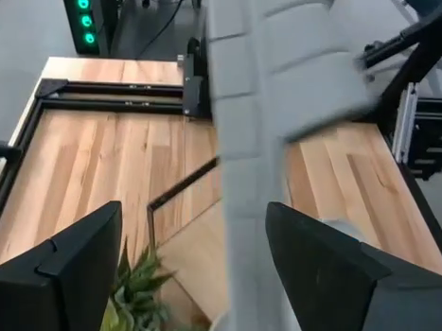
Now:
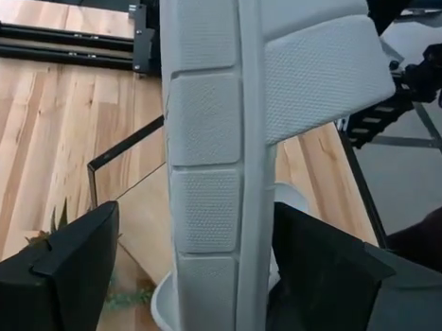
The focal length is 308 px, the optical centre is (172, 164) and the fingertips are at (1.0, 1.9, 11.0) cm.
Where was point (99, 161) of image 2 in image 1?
[158, 201]
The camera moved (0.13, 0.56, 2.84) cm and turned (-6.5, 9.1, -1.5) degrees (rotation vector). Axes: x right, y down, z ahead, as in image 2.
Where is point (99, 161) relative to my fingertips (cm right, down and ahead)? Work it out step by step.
Match in image 1: (158, 201)
Lens distortion: small
Without the rotation = (158, 201) rotated by (6.5, -9.1, 1.5) degrees = (108, 165)
Disparity in x = 108 - 99 = 9 px, too small to triangulate
Depth ~ 29.9 cm
Right of the camera = (x - centre x) * depth / focal length = (99 - 172) * 29.9 / 308 = -7.1 cm
Down from the camera = (y - centre y) * depth / focal length = (161 - 164) * 29.9 / 308 = -0.3 cm
Offset = (right, down, depth) - fingertips = (-7.1, -0.3, 29.9) - (1.0, 1.9, 11.0) = (-8.1, -2.2, 18.9) cm
Between the fingers? no
